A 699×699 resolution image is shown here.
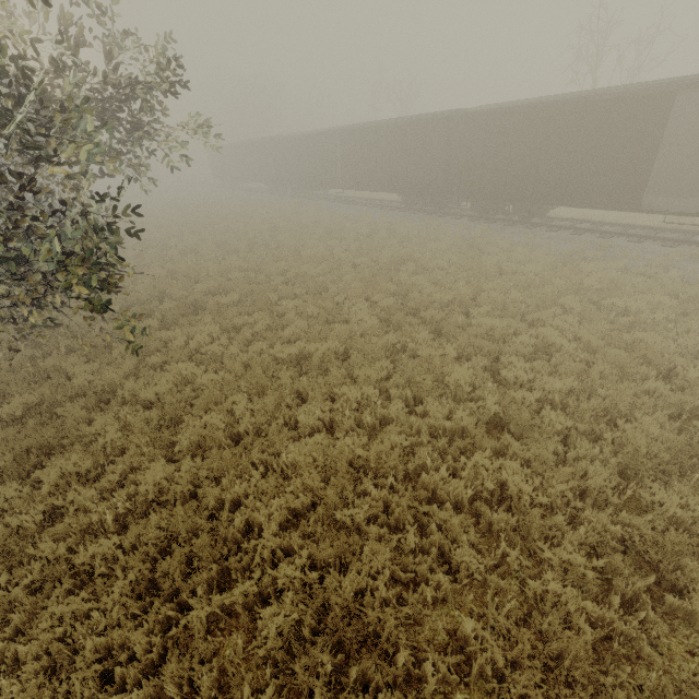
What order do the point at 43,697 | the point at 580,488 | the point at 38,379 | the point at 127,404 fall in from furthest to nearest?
the point at 38,379
the point at 127,404
the point at 580,488
the point at 43,697

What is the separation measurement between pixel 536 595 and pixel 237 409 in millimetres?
5614

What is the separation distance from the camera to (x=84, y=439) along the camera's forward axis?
6543 mm

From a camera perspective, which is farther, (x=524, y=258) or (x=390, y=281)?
(x=524, y=258)

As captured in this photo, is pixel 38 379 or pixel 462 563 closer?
pixel 462 563

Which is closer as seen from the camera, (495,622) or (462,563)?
(495,622)

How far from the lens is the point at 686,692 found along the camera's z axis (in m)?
3.18

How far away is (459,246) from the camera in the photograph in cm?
1571

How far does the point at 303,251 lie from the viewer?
624 inches

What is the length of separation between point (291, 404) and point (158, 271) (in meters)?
11.5

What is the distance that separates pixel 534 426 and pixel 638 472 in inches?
58.6

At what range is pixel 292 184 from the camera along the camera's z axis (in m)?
30.4

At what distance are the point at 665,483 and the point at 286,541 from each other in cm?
548

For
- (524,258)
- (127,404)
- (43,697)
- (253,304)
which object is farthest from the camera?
(524,258)

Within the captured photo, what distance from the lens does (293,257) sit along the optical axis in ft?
51.8

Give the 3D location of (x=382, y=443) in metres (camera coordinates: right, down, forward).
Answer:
(0.55, 1.56, 5.76)

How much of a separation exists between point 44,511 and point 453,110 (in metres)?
21.0

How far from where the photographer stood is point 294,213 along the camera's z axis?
24.7m

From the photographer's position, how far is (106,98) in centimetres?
715

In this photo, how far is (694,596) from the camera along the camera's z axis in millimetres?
3762

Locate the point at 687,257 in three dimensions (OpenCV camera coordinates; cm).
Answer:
(1127, -308, 1165)

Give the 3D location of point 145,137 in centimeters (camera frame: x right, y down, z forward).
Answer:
(-472, -492, 810)
